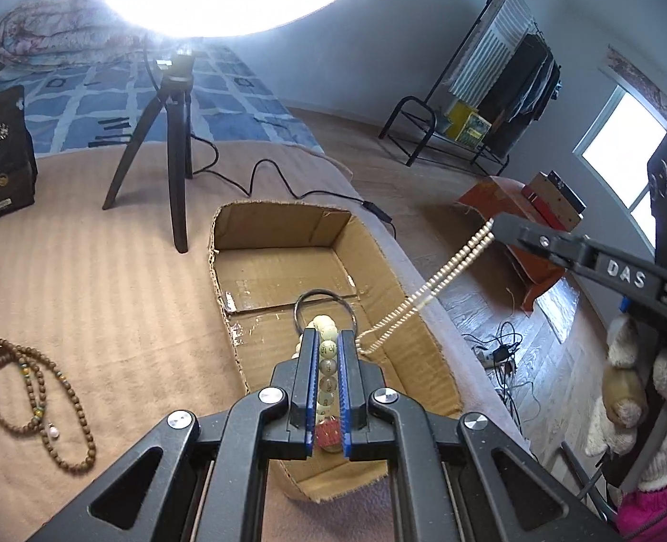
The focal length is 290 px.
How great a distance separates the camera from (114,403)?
164 millimetres

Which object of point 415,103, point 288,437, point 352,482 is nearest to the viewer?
point 288,437

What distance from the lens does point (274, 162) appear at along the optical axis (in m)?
0.44

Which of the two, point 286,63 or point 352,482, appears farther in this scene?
point 286,63

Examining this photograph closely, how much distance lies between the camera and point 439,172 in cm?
189.6

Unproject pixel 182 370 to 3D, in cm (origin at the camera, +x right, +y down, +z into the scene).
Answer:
(-12.4, 8.3, 21.1)

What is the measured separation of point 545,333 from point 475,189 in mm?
878

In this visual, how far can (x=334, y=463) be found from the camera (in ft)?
0.69

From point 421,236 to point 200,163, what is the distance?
3.270ft

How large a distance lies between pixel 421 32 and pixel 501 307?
178.1 centimetres

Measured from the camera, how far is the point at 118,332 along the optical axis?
0.658 ft

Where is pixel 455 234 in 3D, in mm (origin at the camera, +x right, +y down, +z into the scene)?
(604, -180, 1365)

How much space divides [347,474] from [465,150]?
297.6cm

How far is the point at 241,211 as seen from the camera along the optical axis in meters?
0.28

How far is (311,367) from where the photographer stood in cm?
9.5

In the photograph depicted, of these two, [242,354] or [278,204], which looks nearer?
[242,354]

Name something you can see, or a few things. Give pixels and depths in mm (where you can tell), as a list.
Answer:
- thin dark ring (319, 296)
- open cardboard box (424, 344): 274 mm
- brown wooden-bead necklace (33, 392)
- black tripod (172, 153): 236 mm
- bracelet (327, 361)

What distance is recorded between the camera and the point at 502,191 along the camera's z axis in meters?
1.34
